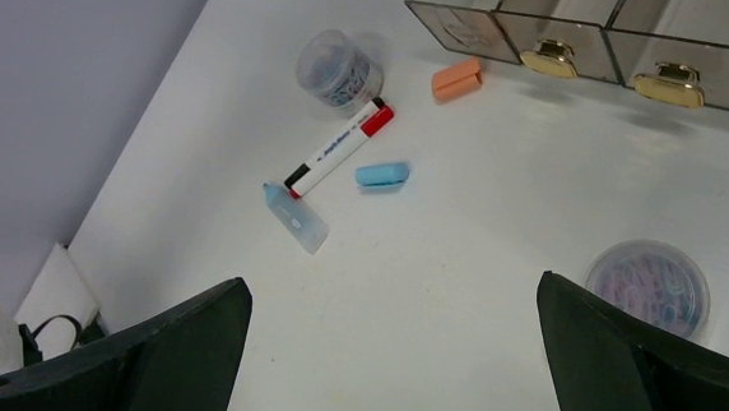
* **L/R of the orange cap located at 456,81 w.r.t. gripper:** right
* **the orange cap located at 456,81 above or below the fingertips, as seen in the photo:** above
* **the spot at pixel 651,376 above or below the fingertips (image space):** below
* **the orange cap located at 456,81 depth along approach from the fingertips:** 25.4 centimeters
